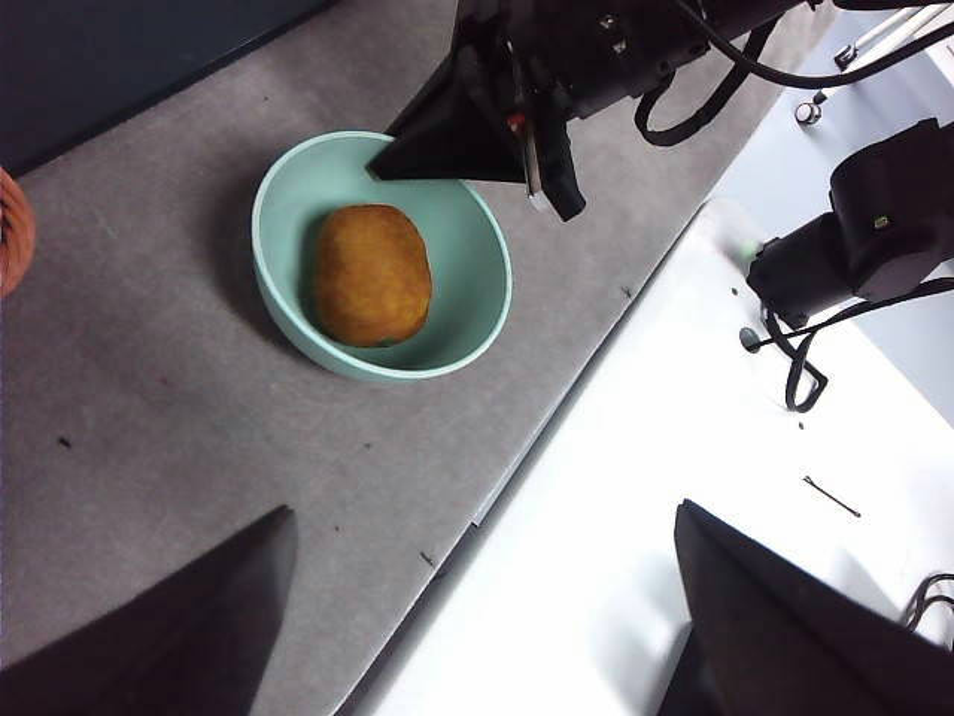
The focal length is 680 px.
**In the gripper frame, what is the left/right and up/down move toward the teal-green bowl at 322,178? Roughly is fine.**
left: 8 centimeters, up: 4 centimeters

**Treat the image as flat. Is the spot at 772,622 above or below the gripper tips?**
below

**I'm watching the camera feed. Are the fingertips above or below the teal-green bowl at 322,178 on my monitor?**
below

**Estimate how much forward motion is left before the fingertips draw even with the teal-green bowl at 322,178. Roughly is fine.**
approx. 22 centimeters

